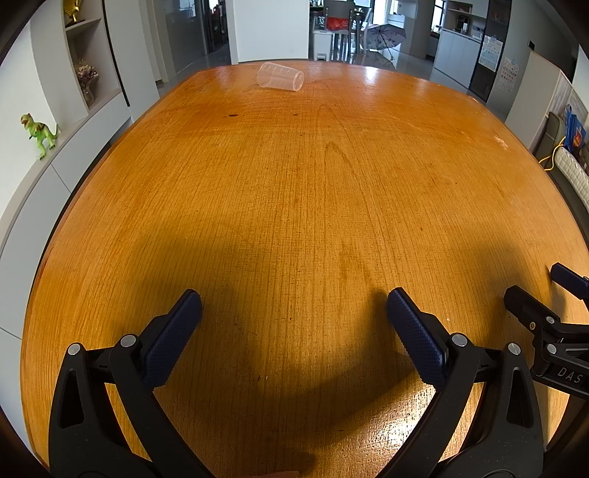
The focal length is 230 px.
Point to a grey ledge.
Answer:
[61, 141]

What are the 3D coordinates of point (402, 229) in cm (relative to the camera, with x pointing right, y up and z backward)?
(7.3, 0.5, -14.3)

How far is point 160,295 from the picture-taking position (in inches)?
4.64

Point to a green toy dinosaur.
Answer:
[39, 130]

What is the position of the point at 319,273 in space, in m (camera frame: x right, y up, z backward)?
(0.014, -0.021, -0.127)

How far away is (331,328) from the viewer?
0.110 metres

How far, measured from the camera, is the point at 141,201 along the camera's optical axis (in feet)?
0.530

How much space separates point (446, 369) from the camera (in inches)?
2.24

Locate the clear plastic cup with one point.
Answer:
[280,75]

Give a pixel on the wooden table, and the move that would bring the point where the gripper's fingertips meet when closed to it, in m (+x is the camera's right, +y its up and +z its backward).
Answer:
(294, 206), offset (0.000, 0.056, -0.024)

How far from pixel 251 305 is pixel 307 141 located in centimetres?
15.6

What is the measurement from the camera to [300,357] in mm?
102

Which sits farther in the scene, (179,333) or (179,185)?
(179,185)

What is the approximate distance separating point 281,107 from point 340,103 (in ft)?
0.252

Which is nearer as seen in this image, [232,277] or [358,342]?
[358,342]

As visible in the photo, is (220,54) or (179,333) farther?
(220,54)

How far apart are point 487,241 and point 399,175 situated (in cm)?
9.6

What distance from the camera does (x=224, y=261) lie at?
0.132 meters

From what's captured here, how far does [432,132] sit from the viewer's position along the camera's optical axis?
225 millimetres

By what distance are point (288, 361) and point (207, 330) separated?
0.046m

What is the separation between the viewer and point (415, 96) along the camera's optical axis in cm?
30.0
